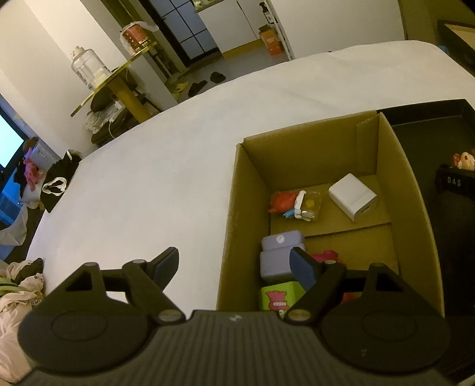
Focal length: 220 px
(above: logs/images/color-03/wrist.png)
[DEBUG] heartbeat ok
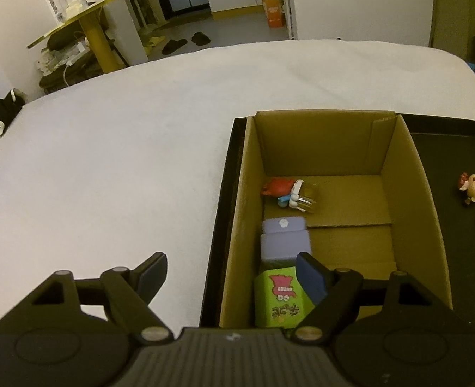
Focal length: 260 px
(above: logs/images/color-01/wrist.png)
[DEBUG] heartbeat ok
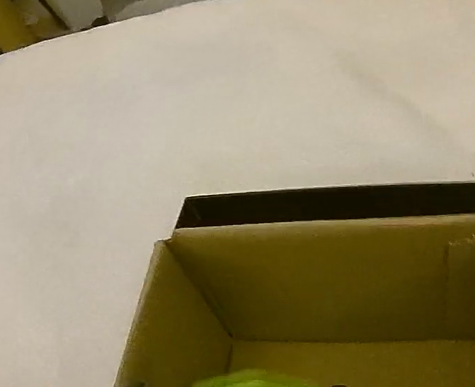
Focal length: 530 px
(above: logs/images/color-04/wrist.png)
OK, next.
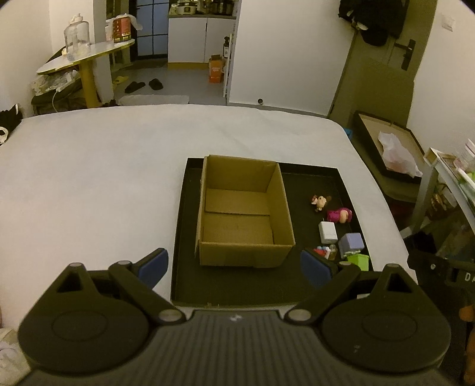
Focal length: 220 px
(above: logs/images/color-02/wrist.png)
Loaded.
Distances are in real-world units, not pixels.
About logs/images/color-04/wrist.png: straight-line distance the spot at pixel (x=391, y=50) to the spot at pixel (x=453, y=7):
0.107 m.
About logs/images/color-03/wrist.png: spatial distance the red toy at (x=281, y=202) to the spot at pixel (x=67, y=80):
1.891 m.
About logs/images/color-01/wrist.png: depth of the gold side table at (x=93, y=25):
0.745 m.
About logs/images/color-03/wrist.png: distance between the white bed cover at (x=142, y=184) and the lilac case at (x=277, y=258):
0.382 m.
